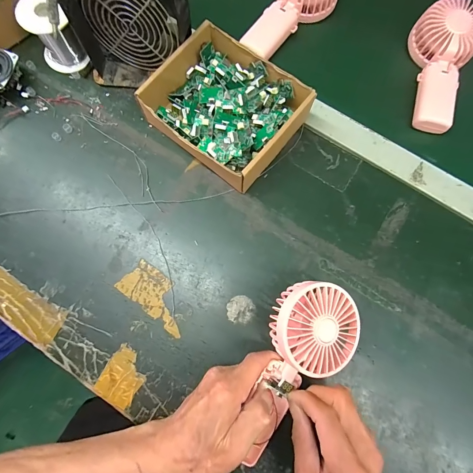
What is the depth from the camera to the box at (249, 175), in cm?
35.8
